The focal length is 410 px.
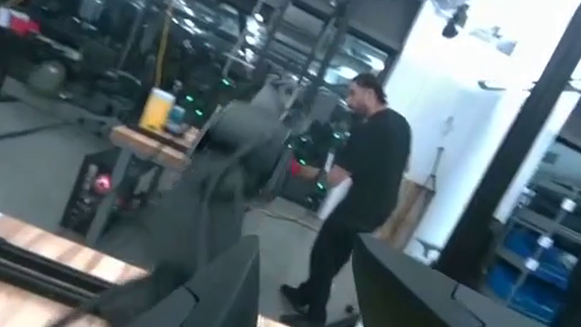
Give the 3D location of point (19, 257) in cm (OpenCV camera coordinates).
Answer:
(-45.1, 15.6, 64.6)

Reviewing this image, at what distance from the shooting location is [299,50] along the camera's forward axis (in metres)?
4.814

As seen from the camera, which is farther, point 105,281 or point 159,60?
point 159,60

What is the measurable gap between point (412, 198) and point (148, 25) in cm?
371.1

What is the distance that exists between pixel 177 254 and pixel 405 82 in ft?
16.191

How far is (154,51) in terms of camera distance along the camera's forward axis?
464.6 cm

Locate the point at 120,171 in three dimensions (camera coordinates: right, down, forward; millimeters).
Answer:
(-814, 36, 1911)

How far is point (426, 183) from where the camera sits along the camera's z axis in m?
4.926

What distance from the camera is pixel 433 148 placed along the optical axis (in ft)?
15.964

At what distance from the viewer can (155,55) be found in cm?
464.4

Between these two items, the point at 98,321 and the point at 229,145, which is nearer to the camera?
the point at 229,145

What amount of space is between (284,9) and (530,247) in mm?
3893

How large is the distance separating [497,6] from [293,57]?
7.188ft

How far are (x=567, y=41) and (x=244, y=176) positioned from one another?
565 millimetres

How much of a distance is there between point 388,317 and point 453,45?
522.4 centimetres

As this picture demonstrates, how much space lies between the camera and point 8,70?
425.2 centimetres

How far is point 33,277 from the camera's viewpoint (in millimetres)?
620

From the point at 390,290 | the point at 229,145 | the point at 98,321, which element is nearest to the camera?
the point at 390,290

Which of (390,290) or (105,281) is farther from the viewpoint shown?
(105,281)

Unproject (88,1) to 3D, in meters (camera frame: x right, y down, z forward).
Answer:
(-2.252, -1.797, 4.459)

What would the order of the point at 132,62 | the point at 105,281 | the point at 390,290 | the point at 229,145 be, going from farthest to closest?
the point at 132,62, the point at 105,281, the point at 229,145, the point at 390,290

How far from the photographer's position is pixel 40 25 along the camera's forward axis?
13.509ft

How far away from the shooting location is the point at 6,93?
438.6 cm
